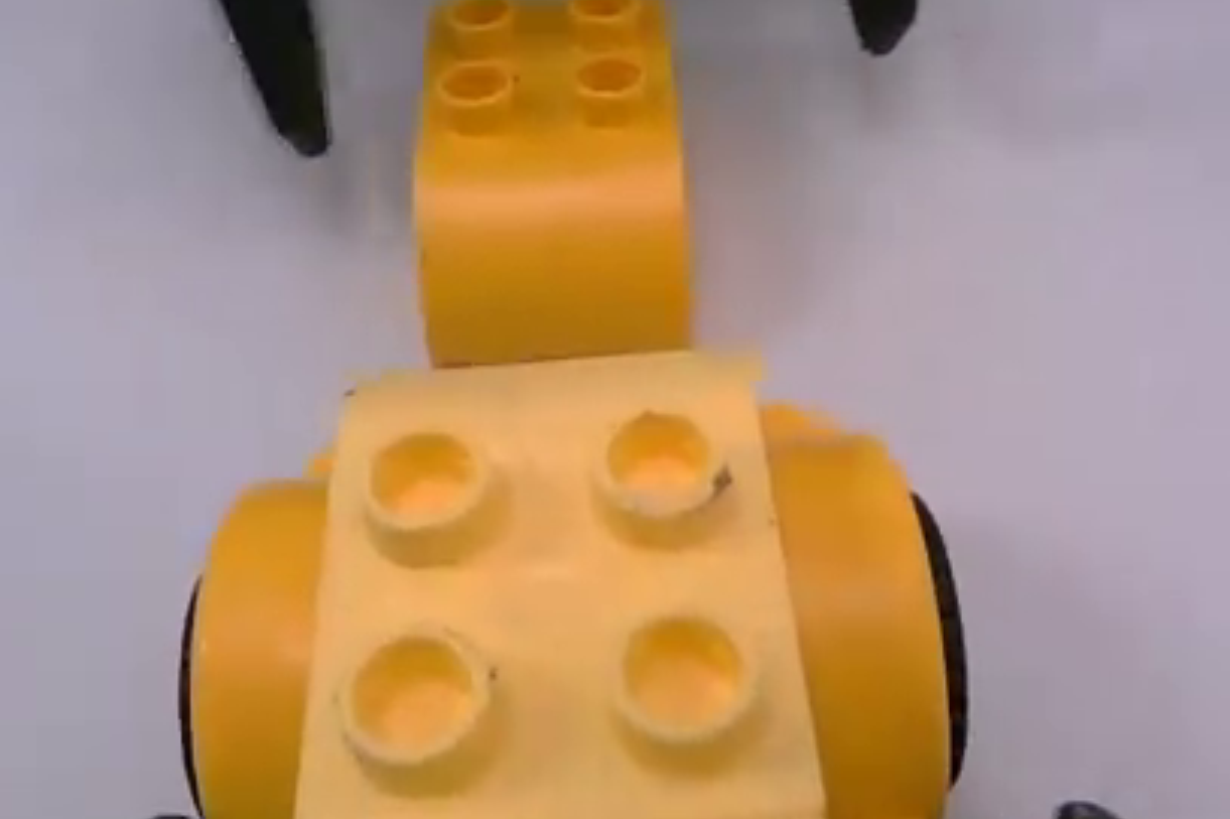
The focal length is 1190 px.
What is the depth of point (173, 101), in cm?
18.5
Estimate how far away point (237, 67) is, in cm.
19.0
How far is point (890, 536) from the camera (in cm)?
8.5
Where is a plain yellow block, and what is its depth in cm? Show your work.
Pixel: (551, 234)
Edges: (415, 184), (681, 165)
Size in pixels = √((681 - 415)² + (184 - 165)²) = 267 px
True size ≈ 3.0 cm
Depth = focal length × true size / size in pixels = 1190 × 3.0 / 267 = 13.4 cm
